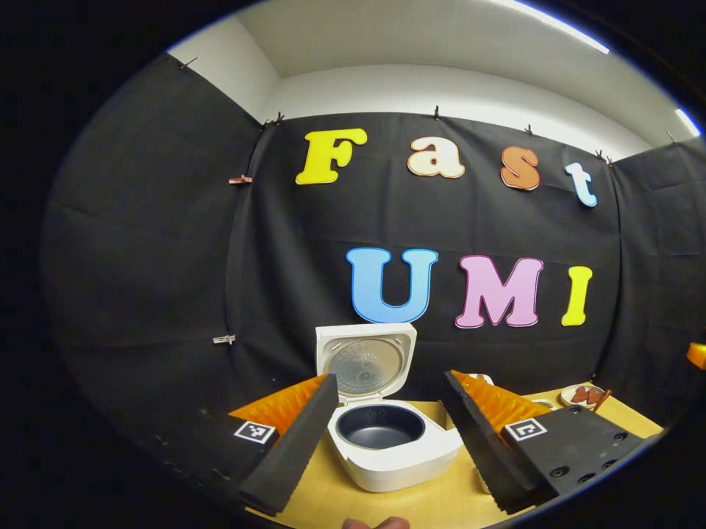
- Tell me the distance from the camera to the white rice cooker at (390, 441).
- 41.6 cm
- Seen from the camera, which is farther off, the spot at pixel (205, 372) or the spot at pixel (358, 400)?
- the spot at pixel (205, 372)
- Give me the depth of the spot at pixel (497, 428).
- 6.0 cm
